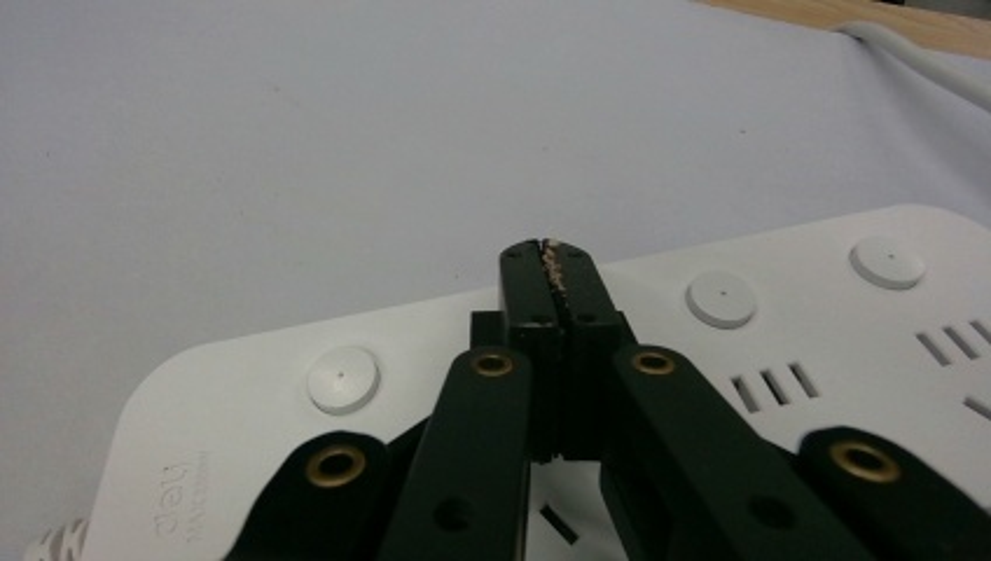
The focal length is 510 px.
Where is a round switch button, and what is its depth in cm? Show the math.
Pixel: (721, 298)
Opposite edges: (697, 276), (743, 323)
Size in the image = sqrt((743 - 697)^2 + (323 - 276)^2) = 66 px
Real size: about 1.4 cm
Distance = focal length * real size / size in the image = 510 * 1.4 / 66 = 10.8 cm
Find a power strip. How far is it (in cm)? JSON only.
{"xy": [823, 314], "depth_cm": 11.1}
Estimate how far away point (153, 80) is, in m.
0.268
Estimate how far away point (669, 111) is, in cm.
22.4
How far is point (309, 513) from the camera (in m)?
0.053
